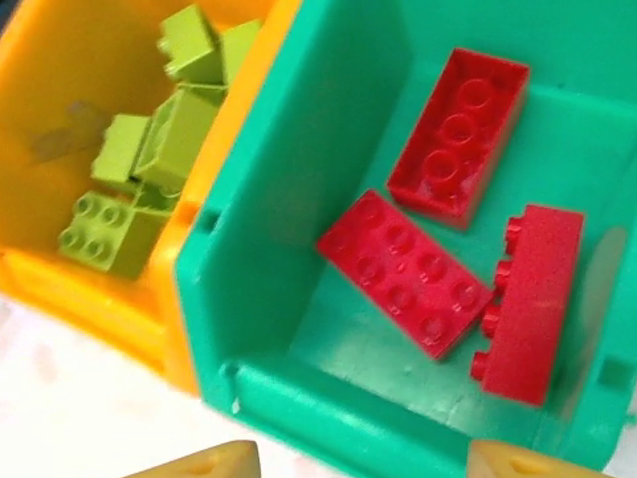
Question: To switch this shot from landscape to portrait, suppose you rotate it a quarter turn to the right, clockwise. Would the lime green lego @ column 182, row 122 then sit below or above the red lego @ column 376, row 245?
(A) below
(B) above
Answer: B

Question: For a person standing opposite the camera and facing it, which side of the red lego @ column 376, row 245 is the lime green lego @ column 182, row 122 on from their point of view, left or right?
(A) right
(B) left
Answer: A

Question: Which of the red lego @ column 376, row 245 or the lime green lego @ column 182, row 122 leaves more empty space between itself and the bottom of the image?
(A) the lime green lego
(B) the red lego
Answer: A

